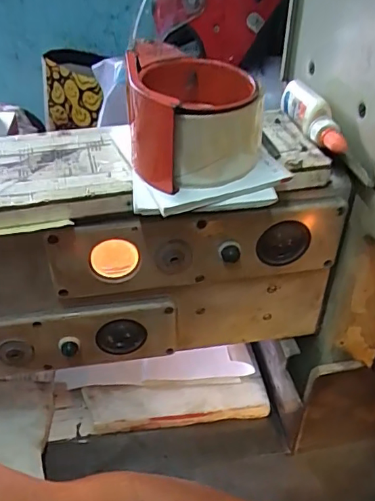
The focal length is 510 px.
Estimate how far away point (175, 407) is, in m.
0.535
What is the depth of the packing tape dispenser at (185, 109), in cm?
35.5
